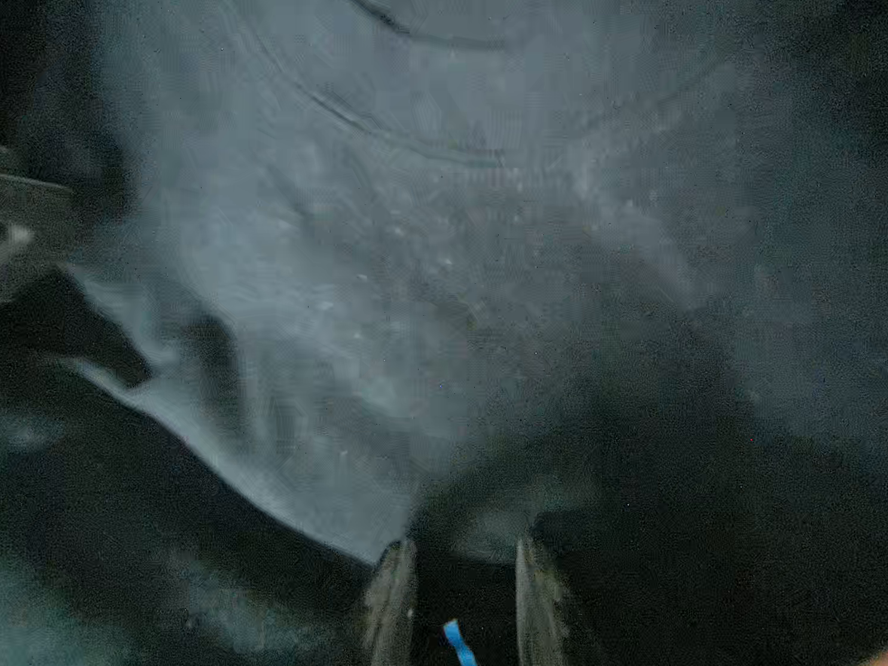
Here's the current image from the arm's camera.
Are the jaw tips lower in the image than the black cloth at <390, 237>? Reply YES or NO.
YES.
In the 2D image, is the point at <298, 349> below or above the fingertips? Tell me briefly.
The point at <298, 349> appears above the fingertips in the 2D image.
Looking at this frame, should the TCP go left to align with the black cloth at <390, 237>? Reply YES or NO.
YES
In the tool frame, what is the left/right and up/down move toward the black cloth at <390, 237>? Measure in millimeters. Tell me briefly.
Shift 18 mm to the left and 61 mm up.
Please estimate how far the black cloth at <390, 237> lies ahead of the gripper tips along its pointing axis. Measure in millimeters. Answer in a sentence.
Along the tool axis, the black cloth at <390, 237> sits beyond the tool tip by 35 mm.
